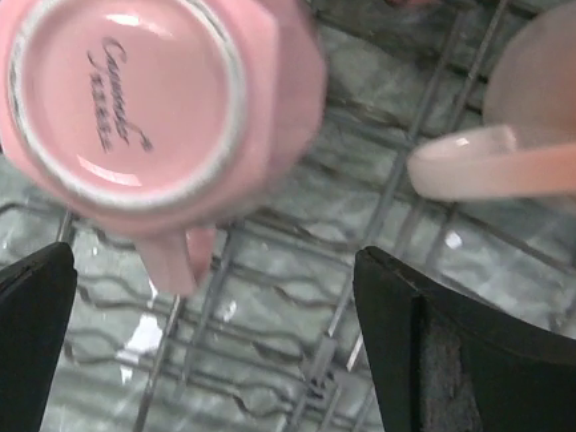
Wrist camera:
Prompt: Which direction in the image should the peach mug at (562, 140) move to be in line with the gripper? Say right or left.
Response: left

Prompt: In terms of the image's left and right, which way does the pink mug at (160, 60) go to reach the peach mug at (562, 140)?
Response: right

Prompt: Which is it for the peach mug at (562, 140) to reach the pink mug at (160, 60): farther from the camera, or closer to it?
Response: closer

